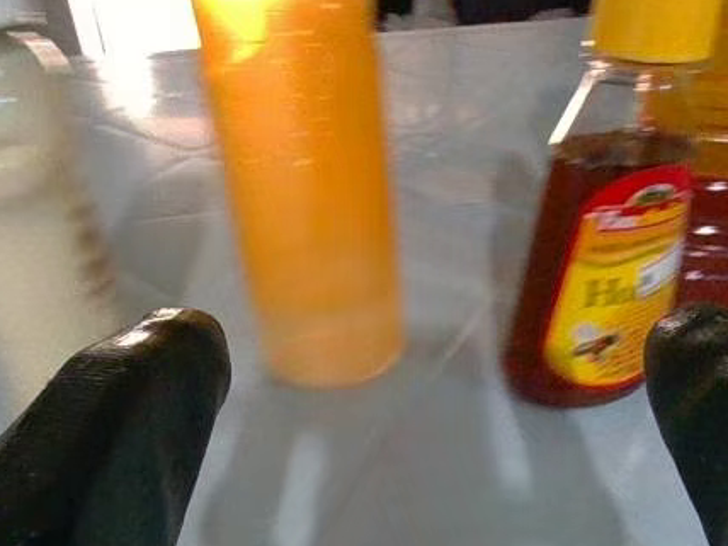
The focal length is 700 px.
Q1. distance camera the honey bottle at [609, 240]
Answer in centimetres.
A1. 18.6 cm

Q2. Between the honey bottle at [609, 240] and the squeeze bottle at [290, 138], what's the distance? Answer in centimetres.
A2. 9.1 cm

Q3. Estimate the camera's range to the squeeze bottle at [290, 138]. Answer in centimetres.
A3. 19.1 cm

